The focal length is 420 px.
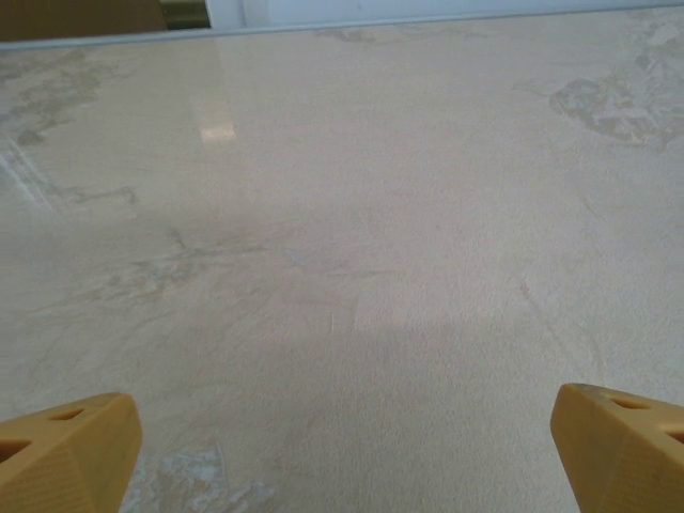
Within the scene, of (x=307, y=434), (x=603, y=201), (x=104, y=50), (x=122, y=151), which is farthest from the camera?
(x=104, y=50)

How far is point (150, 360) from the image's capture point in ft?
0.578

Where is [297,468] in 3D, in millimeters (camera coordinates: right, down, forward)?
(-14, 78, 150)

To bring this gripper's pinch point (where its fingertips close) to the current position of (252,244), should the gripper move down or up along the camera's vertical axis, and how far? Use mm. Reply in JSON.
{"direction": "up", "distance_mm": 39}

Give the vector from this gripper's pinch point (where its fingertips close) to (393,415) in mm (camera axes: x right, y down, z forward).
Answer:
(21, 28, 67)

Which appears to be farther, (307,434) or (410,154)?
(410,154)

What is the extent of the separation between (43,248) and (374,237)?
6.84 inches

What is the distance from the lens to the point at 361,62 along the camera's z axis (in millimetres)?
335

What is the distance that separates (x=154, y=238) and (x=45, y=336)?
6.6 centimetres

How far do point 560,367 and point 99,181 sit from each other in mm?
264

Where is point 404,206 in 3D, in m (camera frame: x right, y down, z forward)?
(0.037, -0.026, 0.232)

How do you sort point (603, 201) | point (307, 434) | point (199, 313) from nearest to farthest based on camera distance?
point (307, 434), point (199, 313), point (603, 201)

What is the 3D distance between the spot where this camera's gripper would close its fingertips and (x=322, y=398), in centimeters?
7.6

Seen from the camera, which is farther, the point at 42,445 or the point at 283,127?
the point at 283,127

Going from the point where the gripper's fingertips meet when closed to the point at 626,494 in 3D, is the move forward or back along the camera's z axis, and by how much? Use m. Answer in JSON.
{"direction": "back", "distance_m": 0.024}

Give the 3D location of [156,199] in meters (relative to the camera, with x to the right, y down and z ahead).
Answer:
(-0.104, -0.031, 0.238)

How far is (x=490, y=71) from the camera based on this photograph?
32.5cm

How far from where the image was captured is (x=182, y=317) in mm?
189

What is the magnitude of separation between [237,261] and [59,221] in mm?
108

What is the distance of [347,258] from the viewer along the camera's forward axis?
210mm

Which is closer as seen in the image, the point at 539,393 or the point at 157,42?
the point at 539,393

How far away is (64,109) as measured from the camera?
11.73 inches

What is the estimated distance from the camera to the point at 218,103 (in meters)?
0.301

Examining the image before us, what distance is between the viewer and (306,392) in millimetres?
167

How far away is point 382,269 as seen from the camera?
205mm

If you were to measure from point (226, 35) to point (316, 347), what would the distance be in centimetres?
31.5

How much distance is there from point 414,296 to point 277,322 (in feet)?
0.211
